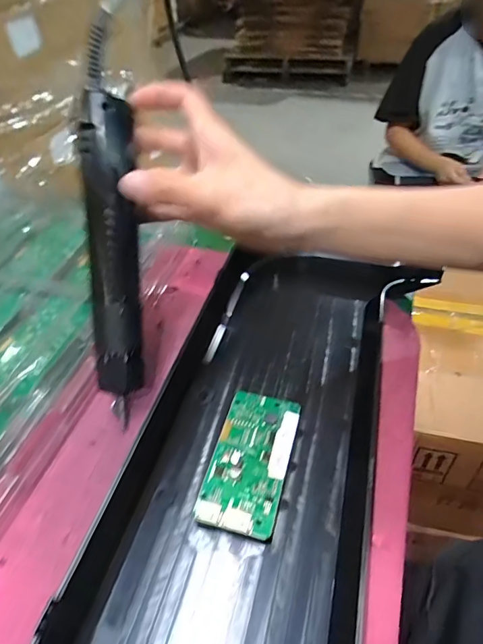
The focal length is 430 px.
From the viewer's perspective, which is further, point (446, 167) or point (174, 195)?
point (446, 167)

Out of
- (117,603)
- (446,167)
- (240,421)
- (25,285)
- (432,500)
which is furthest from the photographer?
(446,167)

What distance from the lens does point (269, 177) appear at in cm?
27.5

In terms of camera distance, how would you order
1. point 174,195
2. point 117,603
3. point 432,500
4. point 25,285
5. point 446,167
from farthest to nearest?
point 446,167 → point 432,500 → point 25,285 → point 174,195 → point 117,603

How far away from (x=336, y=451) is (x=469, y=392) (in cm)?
42.5

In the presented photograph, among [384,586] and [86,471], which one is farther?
[86,471]

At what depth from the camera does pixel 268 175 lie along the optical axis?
0.905 ft

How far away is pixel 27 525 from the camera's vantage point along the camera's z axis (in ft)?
0.858

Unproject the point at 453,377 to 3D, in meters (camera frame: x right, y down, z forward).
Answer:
(0.314, 0.082, 0.637)

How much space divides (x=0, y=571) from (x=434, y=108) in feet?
4.245

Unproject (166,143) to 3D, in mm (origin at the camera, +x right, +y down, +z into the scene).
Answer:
(-54, -130, 313)

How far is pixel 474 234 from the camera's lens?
12.14 inches

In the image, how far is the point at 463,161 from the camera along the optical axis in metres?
1.188

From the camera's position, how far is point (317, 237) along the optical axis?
11.44 inches

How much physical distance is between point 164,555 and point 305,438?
0.375 ft

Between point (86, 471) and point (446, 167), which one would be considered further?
point (446, 167)

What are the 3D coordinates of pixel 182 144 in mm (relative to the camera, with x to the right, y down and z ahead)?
(-42, -125, 304)

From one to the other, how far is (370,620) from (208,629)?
0.280 ft

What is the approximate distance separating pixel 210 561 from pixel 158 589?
3.1 centimetres

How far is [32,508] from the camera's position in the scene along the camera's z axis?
10.53 inches

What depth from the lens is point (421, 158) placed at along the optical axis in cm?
118.8

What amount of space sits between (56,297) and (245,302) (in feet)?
0.540

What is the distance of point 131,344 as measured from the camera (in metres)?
0.298
